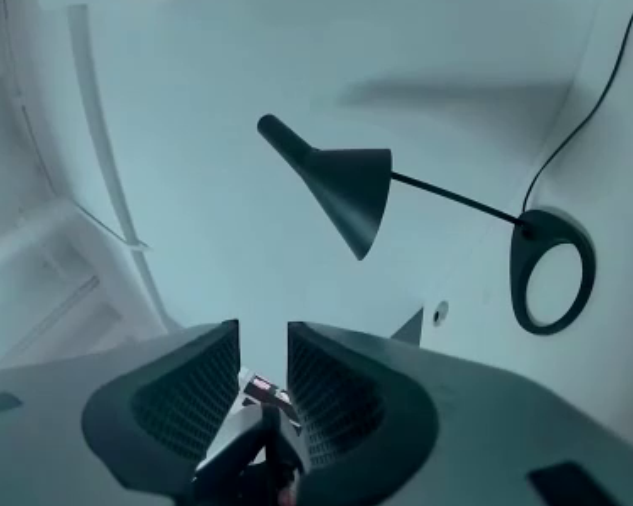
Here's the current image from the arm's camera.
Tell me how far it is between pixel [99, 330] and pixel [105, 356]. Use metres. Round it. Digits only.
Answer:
4.09
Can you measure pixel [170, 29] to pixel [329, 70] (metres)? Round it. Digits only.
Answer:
0.42
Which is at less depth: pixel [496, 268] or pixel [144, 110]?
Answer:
pixel [496, 268]
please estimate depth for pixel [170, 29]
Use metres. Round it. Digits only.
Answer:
0.39
